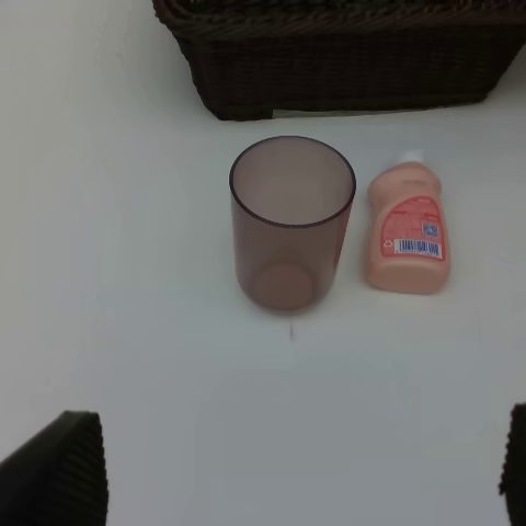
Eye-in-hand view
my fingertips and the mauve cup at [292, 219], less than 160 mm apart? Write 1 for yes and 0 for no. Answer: 0
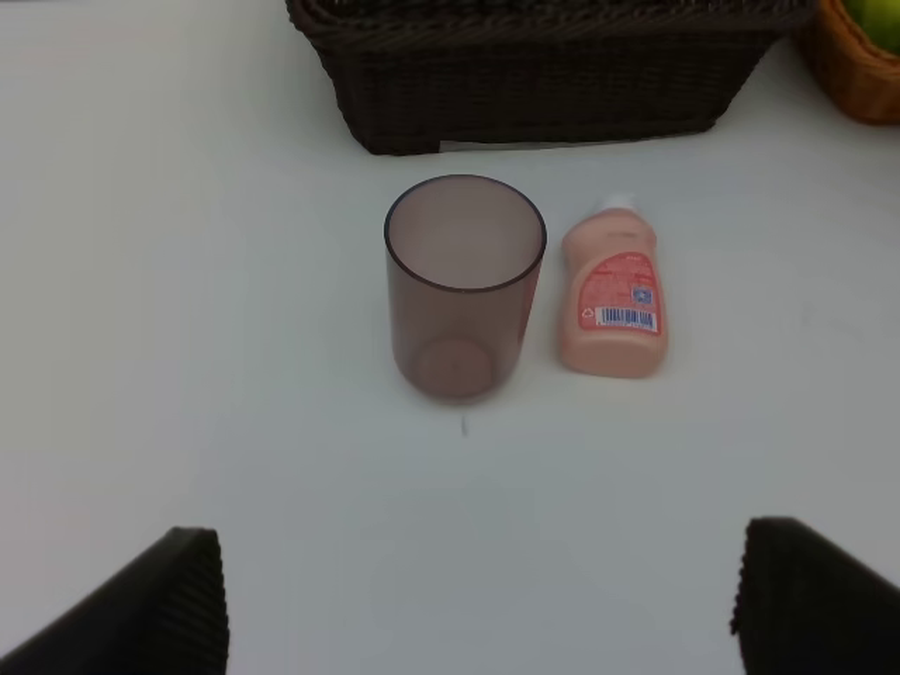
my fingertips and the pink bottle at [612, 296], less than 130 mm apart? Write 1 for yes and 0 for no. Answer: 0
